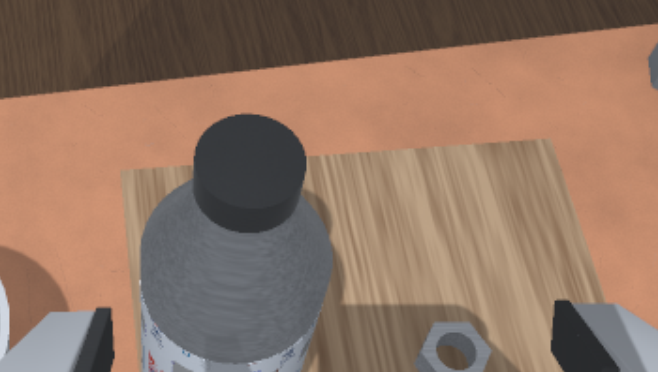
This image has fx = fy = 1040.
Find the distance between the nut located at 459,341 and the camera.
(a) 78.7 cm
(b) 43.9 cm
b

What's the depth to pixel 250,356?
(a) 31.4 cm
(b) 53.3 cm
a

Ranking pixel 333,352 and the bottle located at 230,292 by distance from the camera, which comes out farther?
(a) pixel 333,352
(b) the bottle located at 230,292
a

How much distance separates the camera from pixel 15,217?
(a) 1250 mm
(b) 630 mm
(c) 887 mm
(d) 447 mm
d

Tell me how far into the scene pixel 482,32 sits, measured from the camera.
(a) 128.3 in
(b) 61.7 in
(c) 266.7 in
b

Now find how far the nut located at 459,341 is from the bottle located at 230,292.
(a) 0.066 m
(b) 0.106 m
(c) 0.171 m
c

